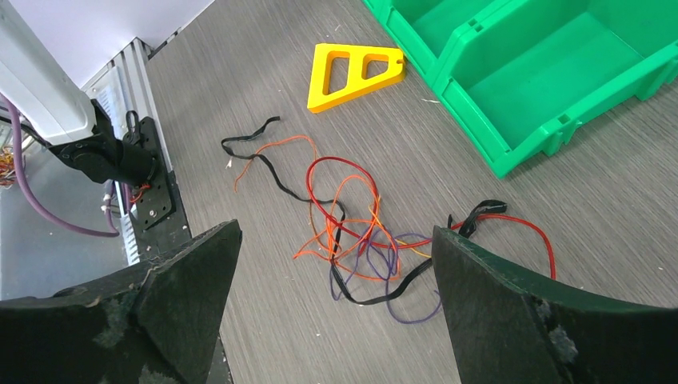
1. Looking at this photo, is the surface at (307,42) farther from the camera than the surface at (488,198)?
Yep.
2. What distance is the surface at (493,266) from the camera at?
0.097 m.
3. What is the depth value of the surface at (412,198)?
0.379 m.
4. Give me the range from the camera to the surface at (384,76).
0.412 m.
